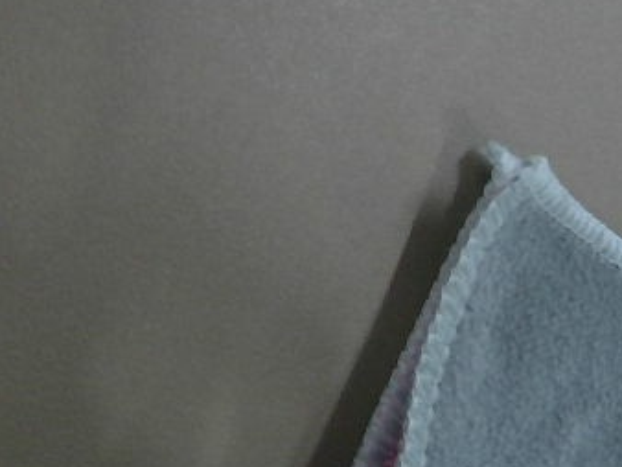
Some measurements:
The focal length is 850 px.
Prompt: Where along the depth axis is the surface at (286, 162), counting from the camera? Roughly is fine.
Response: ~16 centimetres

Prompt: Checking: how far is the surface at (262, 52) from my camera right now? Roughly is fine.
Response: ~16 centimetres

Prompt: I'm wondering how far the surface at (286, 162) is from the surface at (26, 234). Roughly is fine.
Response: ~5 centimetres

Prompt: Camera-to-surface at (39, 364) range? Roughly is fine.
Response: ~14 centimetres

